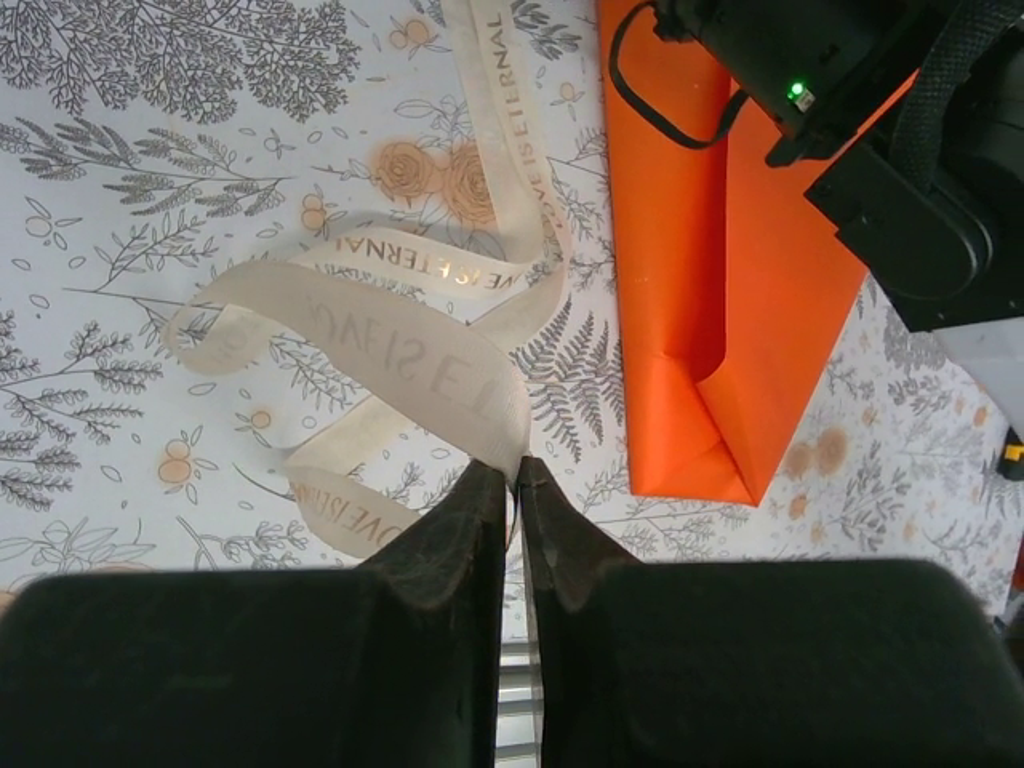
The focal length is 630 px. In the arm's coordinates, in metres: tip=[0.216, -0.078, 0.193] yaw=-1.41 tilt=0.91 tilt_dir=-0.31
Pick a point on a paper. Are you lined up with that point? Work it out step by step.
Paper: pixel (720, 288)
Spot straight below the gripper: (327, 394)
Error right in the image ~ 0.209 m
Error up in the image ~ 0.055 m
Image right, in the arm's axes = (cos(yaw), sin(yaw)) = (cos(-1.41), sin(-1.41)) = (0.160, -0.987)
Image up, in the arm's axes = (-sin(yaw), cos(yaw)) = (0.987, 0.160)
Move = error right * image right + error up * image up = 0.209 * (0.160, -0.987) + 0.055 * (0.987, 0.160) = (0.088, -0.197) m
Goal = tip + move = (0.216, -0.078) + (0.088, -0.197) = (0.304, -0.275) m
Length of the move = sqrt(0.088**2 + (-0.197)**2) = 0.216 m
Lined up (within 0.02 m)? 0.216 >= 0.02, so no
